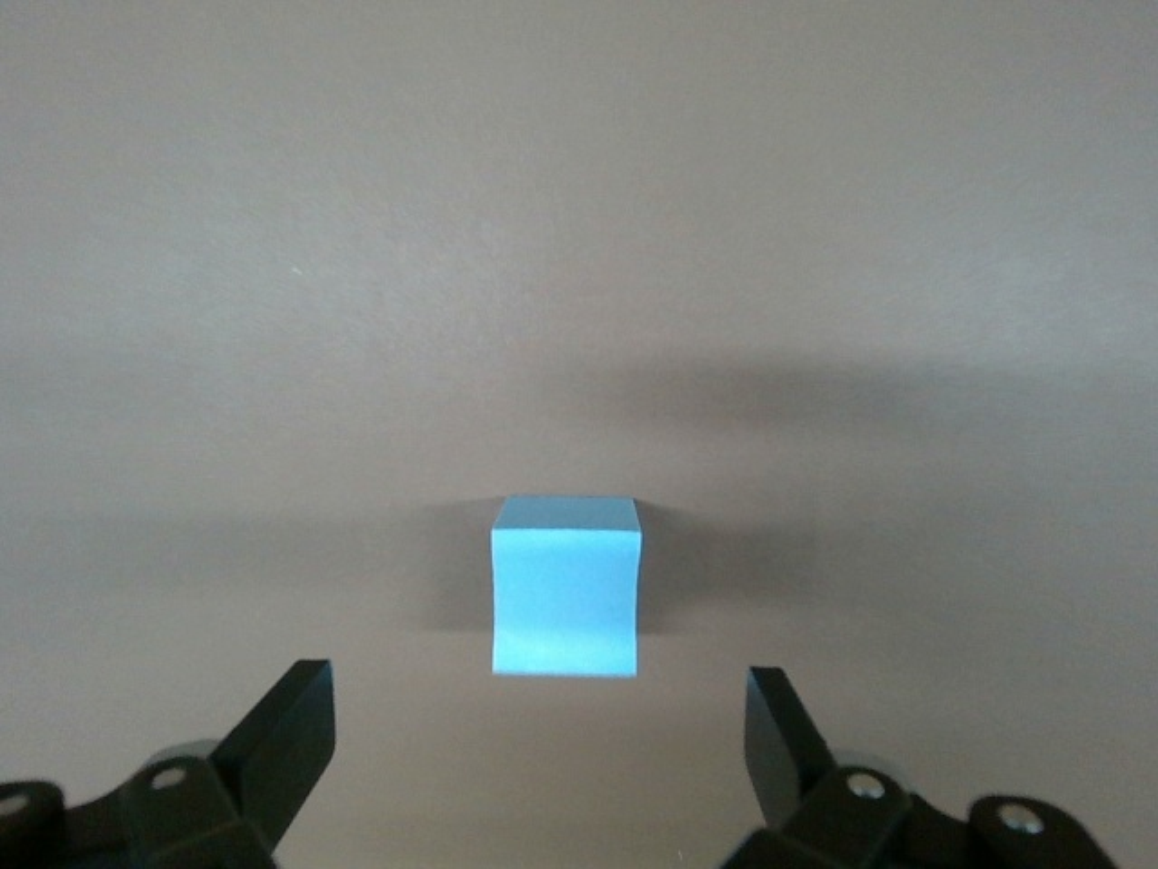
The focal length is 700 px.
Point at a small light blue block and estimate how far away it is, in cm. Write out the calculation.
Location: (567, 583)
Endpoints: (566, 496), (566, 676)
Size in pixels = 676 - 496 = 180 px
Physical size: about 7.7 cm
Distance from the camera = focal length * physical size / size in pixels = 700 * 7.7 / 180 = 29.9 cm
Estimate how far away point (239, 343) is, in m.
0.32
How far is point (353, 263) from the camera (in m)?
0.31
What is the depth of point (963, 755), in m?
0.35
